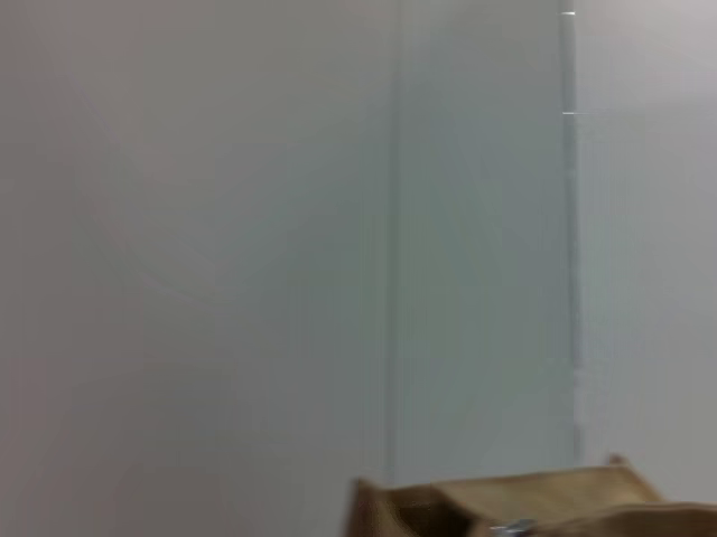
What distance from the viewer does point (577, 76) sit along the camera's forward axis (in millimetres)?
1053

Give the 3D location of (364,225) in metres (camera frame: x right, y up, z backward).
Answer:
(0.013, 0.045, -0.662)

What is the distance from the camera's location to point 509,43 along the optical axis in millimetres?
904

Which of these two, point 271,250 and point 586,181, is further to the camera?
point 586,181

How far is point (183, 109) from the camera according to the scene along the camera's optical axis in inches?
20.34

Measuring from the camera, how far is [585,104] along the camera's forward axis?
104.3 centimetres

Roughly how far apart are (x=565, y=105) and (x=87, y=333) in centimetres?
80.2

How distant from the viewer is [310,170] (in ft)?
2.006

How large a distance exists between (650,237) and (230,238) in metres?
0.666

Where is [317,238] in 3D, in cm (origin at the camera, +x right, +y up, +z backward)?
(-3.0, 2.9, -61.2)

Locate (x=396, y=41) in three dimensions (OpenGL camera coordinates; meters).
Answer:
(0.047, 0.242, -0.721)

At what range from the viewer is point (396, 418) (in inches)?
26.77

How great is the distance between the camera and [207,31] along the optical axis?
539 millimetres

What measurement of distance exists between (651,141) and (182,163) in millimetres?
725

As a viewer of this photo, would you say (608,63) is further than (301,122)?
Yes

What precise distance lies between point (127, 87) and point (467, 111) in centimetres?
45.3

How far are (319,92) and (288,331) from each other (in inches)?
8.80

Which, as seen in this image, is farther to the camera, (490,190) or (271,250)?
(490,190)

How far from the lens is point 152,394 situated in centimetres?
48.1

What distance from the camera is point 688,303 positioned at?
0.924m

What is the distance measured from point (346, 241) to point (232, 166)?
142 mm
